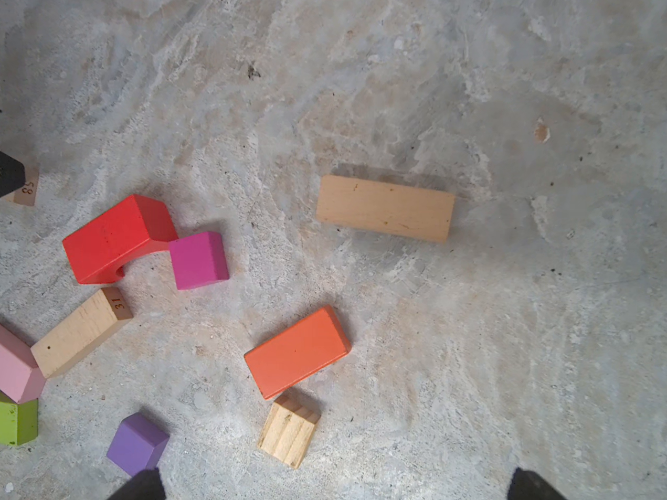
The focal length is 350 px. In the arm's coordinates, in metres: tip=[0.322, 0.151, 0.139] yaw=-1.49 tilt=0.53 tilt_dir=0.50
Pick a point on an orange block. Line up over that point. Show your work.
Orange block: at (311, 345)
Spot straight below the gripper: (377, 379)
Error right in the picture ≈ -0.038 m
Error up in the picture ≈ 0.020 m
Picture right, in the arm's axes = (cos(yaw), sin(yaw)) = (cos(-1.49), sin(-1.49)) = (0.081, -0.997)
Picture up, in the arm's axes = (-sin(yaw), cos(yaw)) = (0.997, 0.081)
Move = error right * picture right + error up * picture up = -0.038 * (0.081, -0.997) + 0.020 * (0.997, 0.081) = (0.017, 0.040) m
New position = tip + move = (0.322, 0.151) + (0.017, 0.040) = (0.339, 0.191) m
Length of the move = sqrt(0.017^2 + 0.040^2) = 0.043 m
Lined up before moving (within 0.02 m)? 0.043 >= 0.02, so no
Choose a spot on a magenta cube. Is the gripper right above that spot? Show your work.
Magenta cube: at (196, 253)
Spot straight below the gripper: (377, 379)
Error right in the picture ≈ -0.112 m
Error up in the picture ≈ 0.072 m
Picture right, in the arm's axes = (cos(yaw), sin(yaw)) = (cos(-1.49), sin(-1.49)) = (0.081, -0.997)
Picture up, in the arm's axes = (-sin(yaw), cos(yaw)) = (0.997, 0.081)
Move = error right * picture right + error up * picture up = -0.112 * (0.081, -0.997) + 0.072 * (0.997, 0.081) = (0.063, 0.117) m
New position = tip + move = (0.322, 0.151) + (0.063, 0.117) = (0.385, 0.268) m
Length of the move = sqrt(0.063^2 + 0.117^2) = 0.133 m
Lined up (within 0.02 m)? 0.133 >= 0.02, so no
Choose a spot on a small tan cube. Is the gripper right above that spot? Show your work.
Small tan cube: at (290, 426)
Spot straight below the gripper: (377, 379)
Error right in the picture ≈ -0.051 m
Error up in the picture ≈ -0.026 m
Picture right, in the arm's axes = (cos(yaw), sin(yaw)) = (cos(-1.49), sin(-1.49)) = (0.081, -0.997)
Picture up, in the arm's axes = (-sin(yaw), cos(yaw)) = (0.997, 0.081)
Move = error right * picture right + error up * picture up = -0.051 * (0.081, -0.997) + (-0.026) * (0.997, 0.081) = (-0.030, 0.049) m
New position = tip + move = (0.322, 0.151) + (-0.030, 0.049) = (0.292, 0.200) m
Length of the move = sqrt((-0.030)^2 + 0.049^2) = 0.057 m
Lined up (within 0.02 m)? 0.057 >= 0.02, so no
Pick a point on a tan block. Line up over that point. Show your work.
Tan block: at (101, 314)
Spot straight below the gripper: (377, 379)
Error right in the picture ≈ -0.186 m
Error up in the picture ≈ 0.036 m
Picture right, in the arm's axes = (cos(yaw), sin(yaw)) = (cos(-1.49), sin(-1.49)) = (0.081, -0.997)
Picture up, in the arm's axes = (-sin(yaw), cos(yaw)) = (0.997, 0.081)
Move = error right * picture right + error up * picture up = -0.186 * (0.081, -0.997) + 0.036 * (0.997, 0.081) = (0.021, 0.188) m
New position = tip + move = (0.322, 0.151) + (0.021, 0.188) = (0.343, 0.339) m
Length of the move = sqrt(0.021^2 + 0.188^2) = 0.189 m
Lined up before moving (within 0.02 m)? 0.189 >= 0.02, so no
